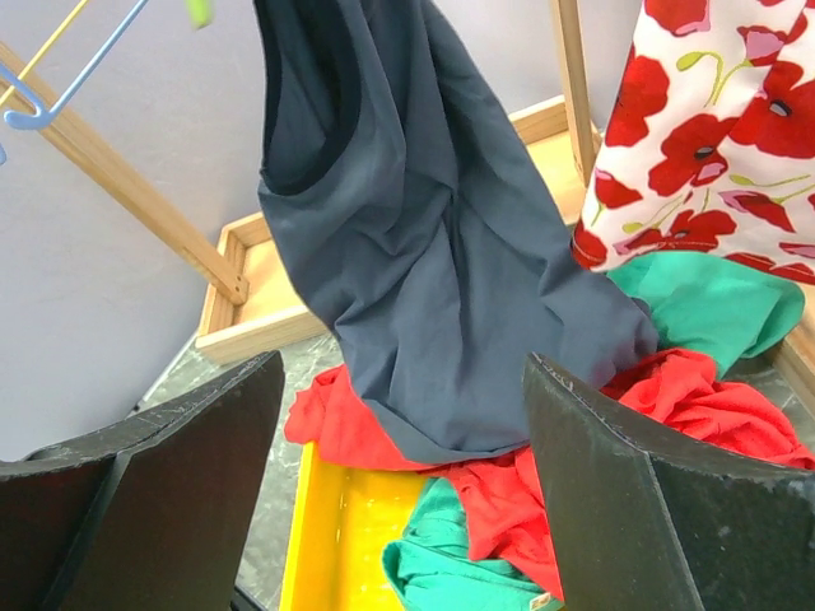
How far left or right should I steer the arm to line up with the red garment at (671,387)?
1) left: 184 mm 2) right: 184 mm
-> 2) right: 184 mm
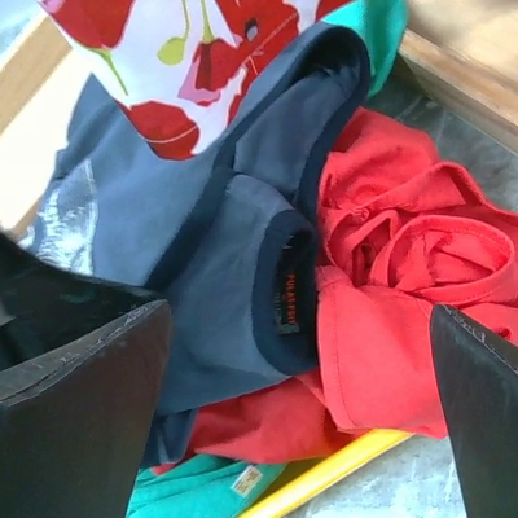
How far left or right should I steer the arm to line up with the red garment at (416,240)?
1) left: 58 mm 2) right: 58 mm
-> 2) right: 58 mm
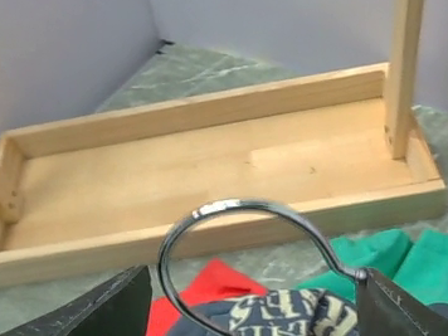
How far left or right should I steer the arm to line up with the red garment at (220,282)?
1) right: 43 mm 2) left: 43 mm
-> 2) left: 43 mm
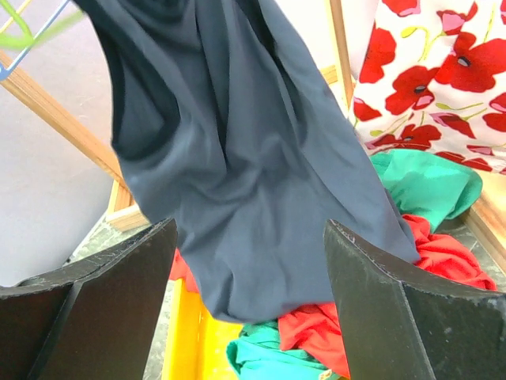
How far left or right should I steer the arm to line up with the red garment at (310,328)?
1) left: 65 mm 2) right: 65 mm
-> 2) right: 65 mm
